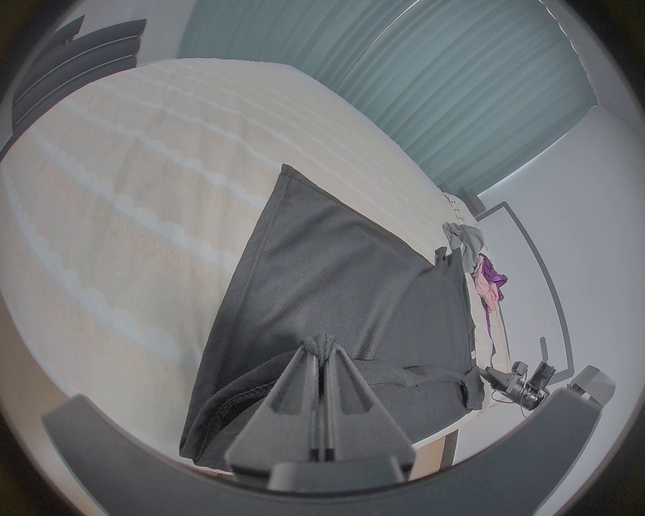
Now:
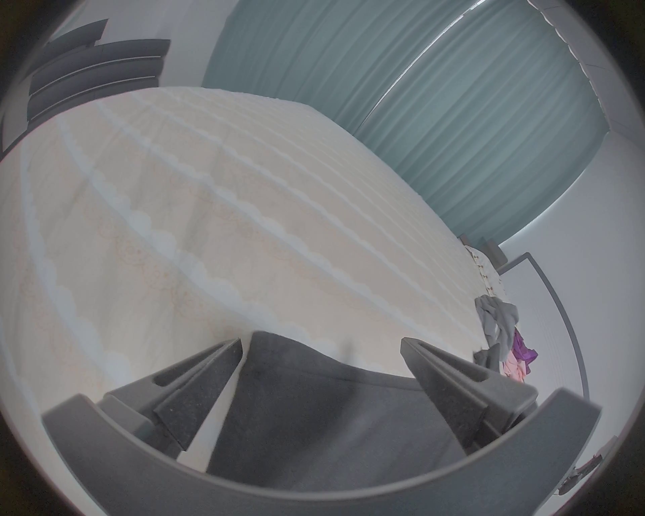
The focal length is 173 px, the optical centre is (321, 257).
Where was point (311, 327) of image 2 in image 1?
[309, 178]
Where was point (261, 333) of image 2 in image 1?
[285, 173]
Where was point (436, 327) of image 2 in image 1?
[396, 214]
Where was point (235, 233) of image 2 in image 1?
[265, 137]
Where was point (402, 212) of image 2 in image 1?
[374, 149]
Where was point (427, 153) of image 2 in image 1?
[406, 106]
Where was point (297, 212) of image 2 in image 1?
[295, 133]
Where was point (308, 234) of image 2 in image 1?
[303, 144]
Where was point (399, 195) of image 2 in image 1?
[374, 138]
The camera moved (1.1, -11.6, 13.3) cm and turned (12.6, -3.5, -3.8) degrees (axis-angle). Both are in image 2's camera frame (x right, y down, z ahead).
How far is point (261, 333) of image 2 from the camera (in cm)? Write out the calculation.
Match in image 1: (285, 173)
Lens distortion: too large to triangulate
Estimated depth ≈ 10.5 cm
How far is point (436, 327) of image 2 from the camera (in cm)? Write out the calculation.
Match in image 1: (396, 214)
Lens distortion: too large to triangulate
Estimated depth ≈ 23.3 cm
